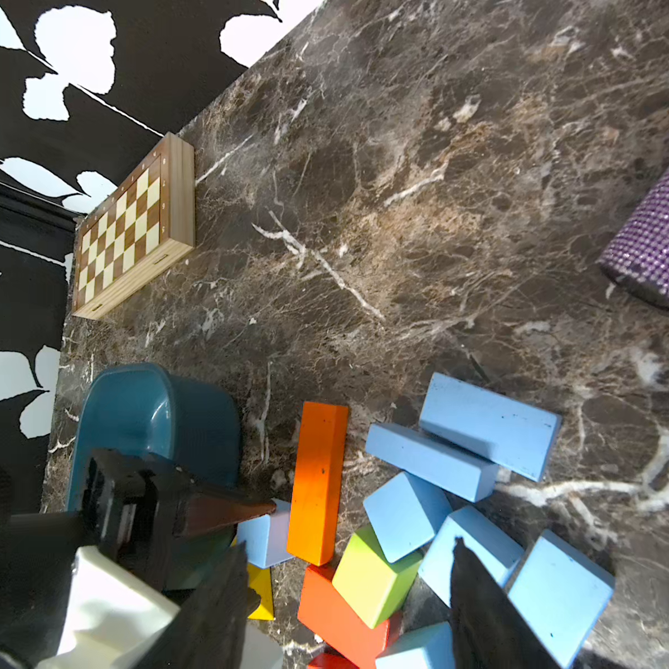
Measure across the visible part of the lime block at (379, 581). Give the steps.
True span ≈ 3.7 cm
Edge pixels: (340, 561), (406, 595)
Apparent span = √((406 - 340)² + (595 - 561)²) = 74 px
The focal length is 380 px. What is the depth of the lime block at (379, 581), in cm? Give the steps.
Distance from the camera = focal length · true span / apparent span = 380 · 3.7 / 74 = 19.0 cm
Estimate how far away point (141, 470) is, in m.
0.182
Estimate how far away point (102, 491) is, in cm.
17.2
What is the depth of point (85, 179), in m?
0.580
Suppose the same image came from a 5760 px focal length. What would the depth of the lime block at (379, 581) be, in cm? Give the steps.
Distance from the camera = focal length · true span / apparent span = 5760 · 3.7 / 74 = 288.0 cm
